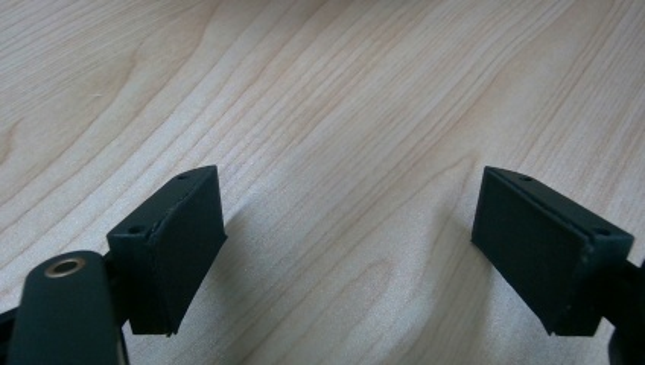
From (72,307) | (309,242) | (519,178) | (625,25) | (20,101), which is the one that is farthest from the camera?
(625,25)

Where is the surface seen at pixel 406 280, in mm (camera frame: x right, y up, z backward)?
(25, -29, -98)

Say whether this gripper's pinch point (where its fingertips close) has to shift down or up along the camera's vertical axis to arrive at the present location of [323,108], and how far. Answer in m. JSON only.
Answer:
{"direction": "up", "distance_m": 0.030}

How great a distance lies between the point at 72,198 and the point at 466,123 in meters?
0.14

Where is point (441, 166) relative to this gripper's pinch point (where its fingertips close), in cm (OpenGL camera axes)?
(3.2, 0.8, -0.3)

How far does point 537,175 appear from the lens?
113 millimetres

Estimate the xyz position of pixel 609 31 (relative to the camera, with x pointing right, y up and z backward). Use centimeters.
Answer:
(12.7, 6.7, -14.5)

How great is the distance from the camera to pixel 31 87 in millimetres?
129

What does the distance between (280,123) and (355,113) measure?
0.03m

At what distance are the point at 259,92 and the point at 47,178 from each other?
0.259 feet

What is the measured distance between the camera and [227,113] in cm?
12.4

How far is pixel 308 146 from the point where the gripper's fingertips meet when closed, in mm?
22

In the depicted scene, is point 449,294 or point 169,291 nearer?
point 169,291

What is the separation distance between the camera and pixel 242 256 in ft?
0.33

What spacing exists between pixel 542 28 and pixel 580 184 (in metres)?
0.08

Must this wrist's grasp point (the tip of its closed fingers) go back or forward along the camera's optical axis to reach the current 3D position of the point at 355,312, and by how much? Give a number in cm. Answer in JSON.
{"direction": "back", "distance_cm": 1.8}

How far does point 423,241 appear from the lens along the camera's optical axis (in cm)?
10.3

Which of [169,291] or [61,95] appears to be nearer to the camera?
[169,291]

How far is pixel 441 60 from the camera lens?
13.7cm

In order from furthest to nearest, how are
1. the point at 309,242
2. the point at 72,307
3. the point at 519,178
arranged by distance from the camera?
the point at 309,242
the point at 519,178
the point at 72,307

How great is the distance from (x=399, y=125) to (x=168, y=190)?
82 mm

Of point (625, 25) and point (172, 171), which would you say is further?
point (625, 25)

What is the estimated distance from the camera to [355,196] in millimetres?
109

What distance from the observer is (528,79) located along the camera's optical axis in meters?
0.13

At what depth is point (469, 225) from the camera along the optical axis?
0.10m

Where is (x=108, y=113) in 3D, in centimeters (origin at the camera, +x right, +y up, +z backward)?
(-8.1, 2.6, -12.4)
